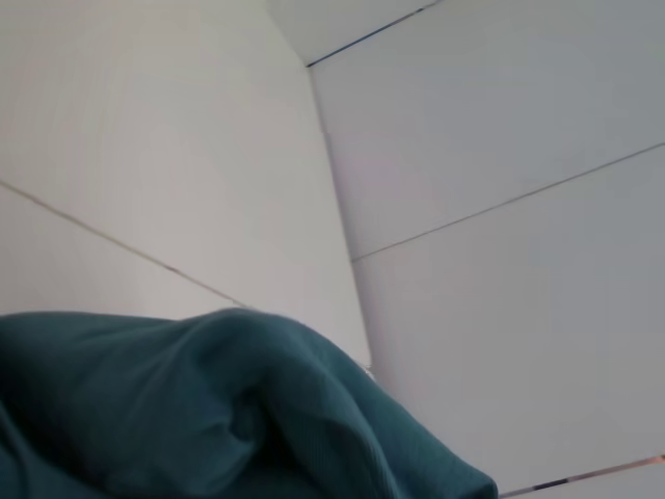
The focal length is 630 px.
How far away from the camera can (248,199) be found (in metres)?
0.708

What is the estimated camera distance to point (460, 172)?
971 mm

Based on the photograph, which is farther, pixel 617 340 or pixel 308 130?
pixel 308 130

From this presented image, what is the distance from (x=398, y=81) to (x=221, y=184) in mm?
513

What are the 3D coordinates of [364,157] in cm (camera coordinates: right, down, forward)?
(6.4, -16.2, 106.1)

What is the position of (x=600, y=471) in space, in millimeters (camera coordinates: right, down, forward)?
(333, 265, 777)

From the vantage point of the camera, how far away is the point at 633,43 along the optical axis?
0.893 m

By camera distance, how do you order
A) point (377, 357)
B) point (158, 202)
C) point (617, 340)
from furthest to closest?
point (377, 357) → point (617, 340) → point (158, 202)

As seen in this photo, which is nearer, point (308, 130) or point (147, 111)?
point (147, 111)

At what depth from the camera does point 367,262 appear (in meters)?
1.004

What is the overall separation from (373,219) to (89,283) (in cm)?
65.1

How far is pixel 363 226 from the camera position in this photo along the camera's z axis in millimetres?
1027

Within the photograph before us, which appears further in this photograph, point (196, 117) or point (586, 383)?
point (586, 383)

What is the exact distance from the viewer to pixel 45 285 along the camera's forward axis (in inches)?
15.02

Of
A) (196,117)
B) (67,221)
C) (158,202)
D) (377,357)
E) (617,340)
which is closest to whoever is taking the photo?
(67,221)

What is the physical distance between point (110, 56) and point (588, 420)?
684 mm

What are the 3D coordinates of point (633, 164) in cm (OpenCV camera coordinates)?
(41.2, -12.0, 85.8)

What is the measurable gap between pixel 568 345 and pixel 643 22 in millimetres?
465

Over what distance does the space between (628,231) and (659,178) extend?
8.0 centimetres

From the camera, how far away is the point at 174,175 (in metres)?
0.572

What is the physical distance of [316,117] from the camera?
1104 millimetres

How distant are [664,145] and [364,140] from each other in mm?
446

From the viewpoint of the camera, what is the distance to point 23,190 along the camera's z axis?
1.292ft
